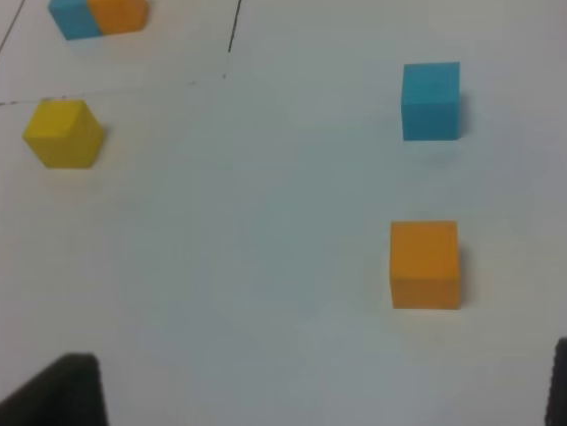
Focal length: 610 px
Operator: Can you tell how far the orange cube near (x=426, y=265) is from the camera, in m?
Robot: 0.357 m
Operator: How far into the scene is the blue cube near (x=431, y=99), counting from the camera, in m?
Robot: 0.434 m
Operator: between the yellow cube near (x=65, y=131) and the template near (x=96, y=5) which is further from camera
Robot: The template
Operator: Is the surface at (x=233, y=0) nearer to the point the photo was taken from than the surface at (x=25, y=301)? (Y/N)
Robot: N
